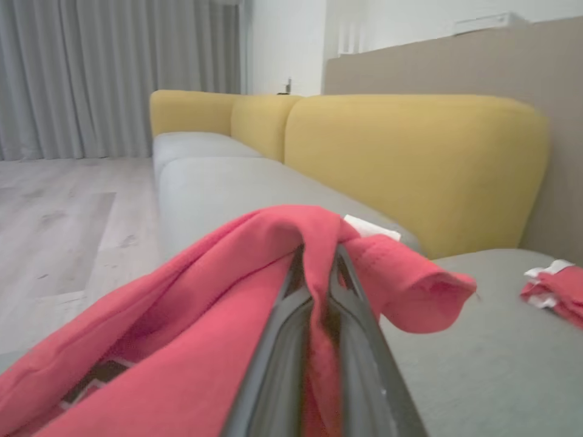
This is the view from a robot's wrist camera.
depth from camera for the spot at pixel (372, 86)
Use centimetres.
It's 137.4 cm away.

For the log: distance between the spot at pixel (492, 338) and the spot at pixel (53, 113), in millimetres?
Close to 3642 mm.

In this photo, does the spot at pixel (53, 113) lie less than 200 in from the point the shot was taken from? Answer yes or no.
Yes

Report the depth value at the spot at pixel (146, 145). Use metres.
The spot at pixel (146, 145) sits about 3.242 m away.

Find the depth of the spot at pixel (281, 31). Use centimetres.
Somewhere near 222.1 cm.

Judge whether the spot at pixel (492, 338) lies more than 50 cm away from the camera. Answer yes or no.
No

